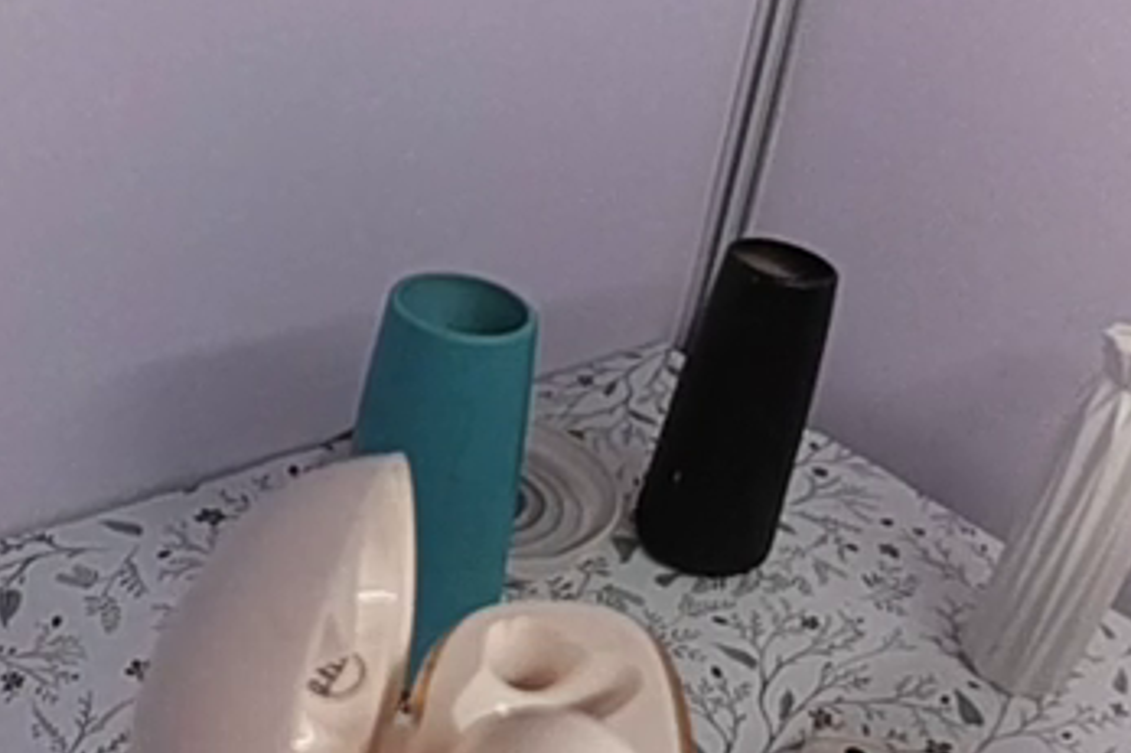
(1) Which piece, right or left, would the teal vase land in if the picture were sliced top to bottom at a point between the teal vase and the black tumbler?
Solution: Left.
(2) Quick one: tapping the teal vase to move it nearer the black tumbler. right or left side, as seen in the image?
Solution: Left.
